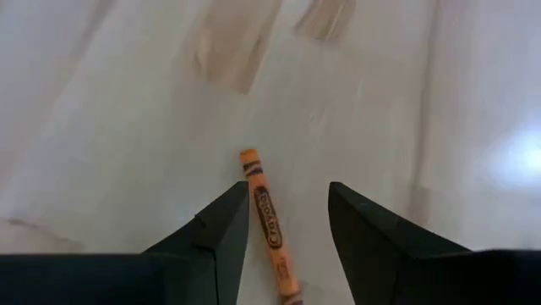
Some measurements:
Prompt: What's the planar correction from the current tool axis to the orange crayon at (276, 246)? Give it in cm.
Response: 1 cm left, then 3 cm down.

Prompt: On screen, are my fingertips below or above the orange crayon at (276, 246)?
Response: Above.

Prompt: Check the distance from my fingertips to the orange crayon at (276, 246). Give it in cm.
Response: About 3 cm.

